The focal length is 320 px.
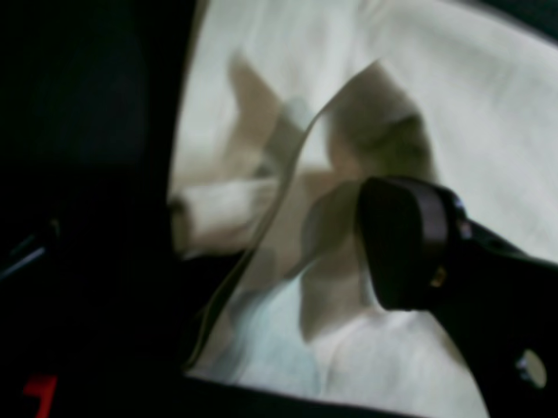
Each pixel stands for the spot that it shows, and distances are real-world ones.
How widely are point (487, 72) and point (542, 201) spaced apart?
0.072 metres

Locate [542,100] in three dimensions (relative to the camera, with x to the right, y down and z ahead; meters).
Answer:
(0.132, -0.055, 0.169)

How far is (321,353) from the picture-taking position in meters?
0.123

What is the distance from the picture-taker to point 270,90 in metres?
0.111

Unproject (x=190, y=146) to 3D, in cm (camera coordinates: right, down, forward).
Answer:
(-3.2, -2.3, 11.4)

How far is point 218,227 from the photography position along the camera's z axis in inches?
4.32

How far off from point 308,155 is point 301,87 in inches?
0.96

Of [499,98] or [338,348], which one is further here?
[499,98]

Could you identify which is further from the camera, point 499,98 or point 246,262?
point 499,98

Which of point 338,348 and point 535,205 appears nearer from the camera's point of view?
point 338,348

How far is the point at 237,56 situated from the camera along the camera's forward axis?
10.7 centimetres

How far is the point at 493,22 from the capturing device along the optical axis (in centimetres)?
15.8

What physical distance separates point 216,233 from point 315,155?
45 millimetres

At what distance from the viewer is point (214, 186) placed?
108mm

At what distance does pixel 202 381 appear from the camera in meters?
0.137

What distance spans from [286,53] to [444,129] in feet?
0.292

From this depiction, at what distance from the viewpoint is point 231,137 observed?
0.109m

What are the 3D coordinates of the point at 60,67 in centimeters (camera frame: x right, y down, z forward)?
(-8.1, -5.3, 11.0)

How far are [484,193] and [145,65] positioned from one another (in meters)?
0.167

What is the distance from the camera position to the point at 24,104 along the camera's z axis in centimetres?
10.8

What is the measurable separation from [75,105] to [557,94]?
226 mm
